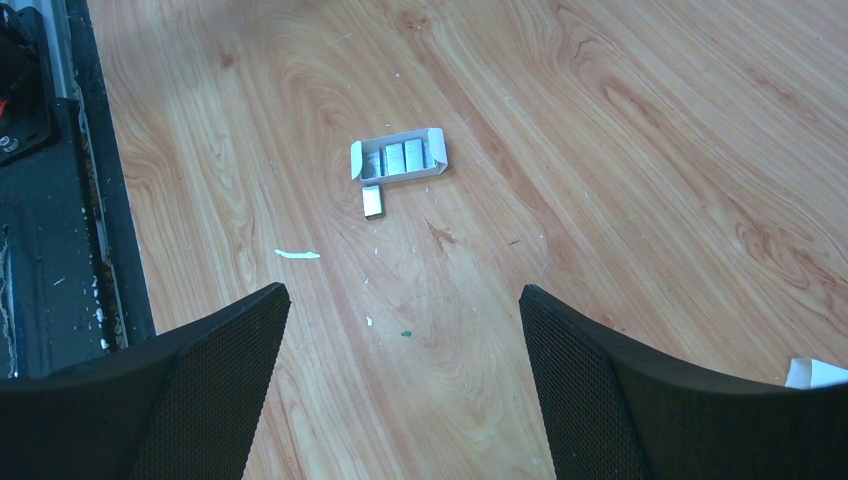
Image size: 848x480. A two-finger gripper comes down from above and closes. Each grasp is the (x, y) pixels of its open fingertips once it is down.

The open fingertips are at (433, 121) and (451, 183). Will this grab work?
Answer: Yes

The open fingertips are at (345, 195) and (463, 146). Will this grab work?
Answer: Yes

